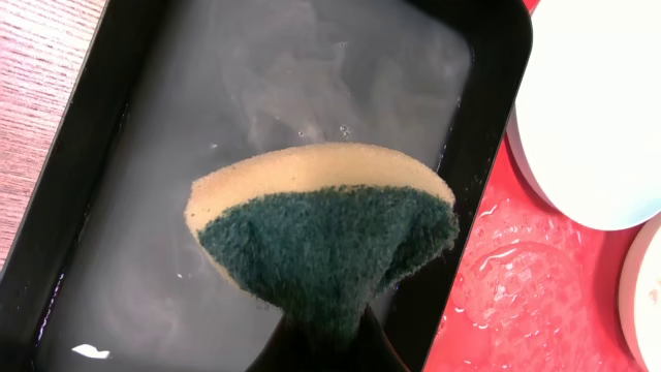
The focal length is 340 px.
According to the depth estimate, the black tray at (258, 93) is 7.0 inches from the camera.
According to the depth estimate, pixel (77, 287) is 6.3 inches from the camera.
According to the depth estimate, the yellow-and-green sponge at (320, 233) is 2.5 inches from the camera.
